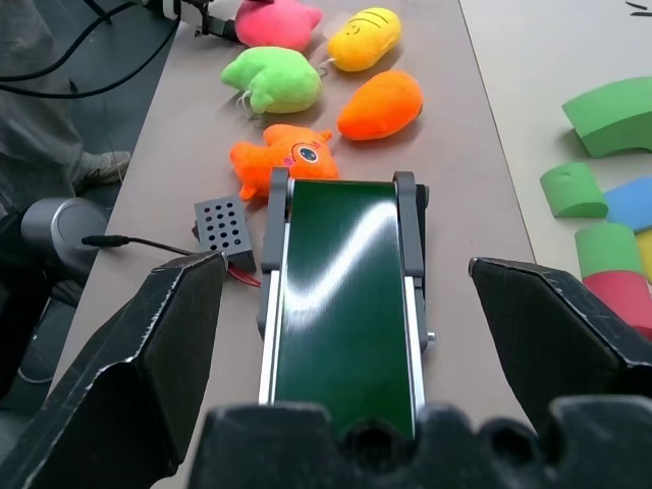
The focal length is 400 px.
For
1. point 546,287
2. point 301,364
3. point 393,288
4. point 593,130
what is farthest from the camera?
point 593,130

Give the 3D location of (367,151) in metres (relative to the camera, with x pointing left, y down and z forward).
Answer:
(-0.048, -0.091, 0.407)

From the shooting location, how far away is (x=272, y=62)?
40.7 cm

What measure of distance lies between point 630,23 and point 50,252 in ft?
2.549

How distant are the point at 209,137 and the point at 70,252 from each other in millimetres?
190

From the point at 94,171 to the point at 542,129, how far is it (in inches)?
51.26

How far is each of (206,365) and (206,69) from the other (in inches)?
18.38

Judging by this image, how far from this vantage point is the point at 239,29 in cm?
47.4

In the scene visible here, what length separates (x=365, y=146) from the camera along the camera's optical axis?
0.410 meters

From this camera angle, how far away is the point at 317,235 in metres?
0.276

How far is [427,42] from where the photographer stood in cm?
51.6

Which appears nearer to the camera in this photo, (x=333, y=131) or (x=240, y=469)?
(x=240, y=469)

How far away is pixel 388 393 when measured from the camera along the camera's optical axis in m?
0.218

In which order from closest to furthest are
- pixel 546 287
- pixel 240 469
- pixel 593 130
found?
pixel 240 469, pixel 546 287, pixel 593 130

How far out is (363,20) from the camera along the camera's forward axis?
45.3 centimetres

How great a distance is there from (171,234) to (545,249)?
0.328 m

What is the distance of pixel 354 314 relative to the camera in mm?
244

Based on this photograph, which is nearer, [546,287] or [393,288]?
[546,287]

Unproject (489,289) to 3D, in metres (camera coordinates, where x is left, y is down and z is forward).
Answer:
(-0.041, 0.011, 0.096)

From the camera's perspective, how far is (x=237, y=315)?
0.314 metres

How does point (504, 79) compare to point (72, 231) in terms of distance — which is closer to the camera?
point (72, 231)

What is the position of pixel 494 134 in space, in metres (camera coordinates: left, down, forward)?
(-0.186, -0.114, 0.426)

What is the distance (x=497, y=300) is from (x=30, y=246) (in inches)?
18.55
